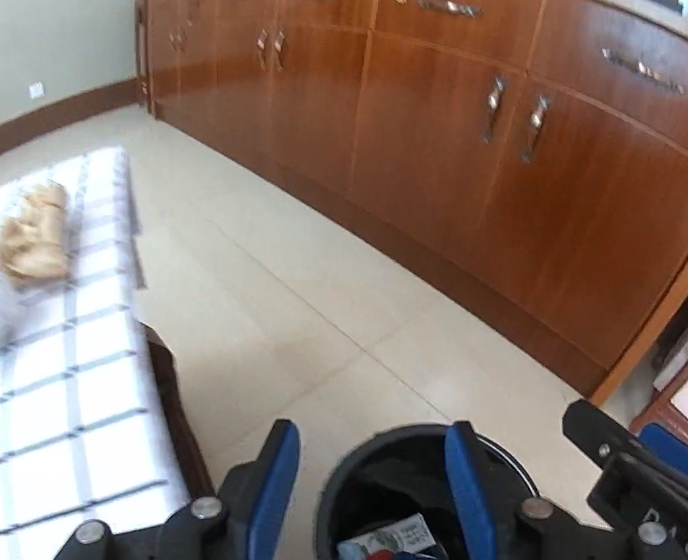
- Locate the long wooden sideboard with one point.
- column 512, row 142
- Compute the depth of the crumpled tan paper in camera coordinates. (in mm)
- 218 mm
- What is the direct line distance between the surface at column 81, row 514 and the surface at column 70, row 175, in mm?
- 371 mm
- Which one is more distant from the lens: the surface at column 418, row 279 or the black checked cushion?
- I can't see the black checked cushion here.
